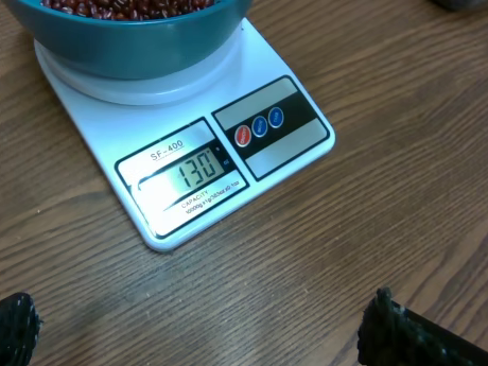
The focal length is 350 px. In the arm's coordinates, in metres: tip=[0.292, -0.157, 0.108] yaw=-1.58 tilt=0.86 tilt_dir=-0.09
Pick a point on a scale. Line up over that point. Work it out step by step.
Scale: at (183, 169)
Spot straight below the gripper: (185, 325)
Error right in the picture ≈ -0.006 m
Error up in the picture ≈ 0.092 m
Picture right, in the arm's axes = (cos(yaw), sin(yaw)) = (cos(-1.58), sin(-1.58)) = (-0.009, -1.000)
Picture up, in the arm's axes = (-sin(yaw), cos(yaw)) = (1.000, -0.009)
Move = error right × picture right + error up × picture up = -0.006 × (-0.009, -1.000) + 0.092 × (1.000, -0.009) = (0.092, 0.005) m
Target = tip + move = (0.292, -0.157) + (0.092, 0.005) = (0.384, -0.152) m
Distance to move = √(0.092² + 0.005²) = 0.092 m
Lined up before the move (within 0.02 m)? 0.092 ≥ 0.02, so no
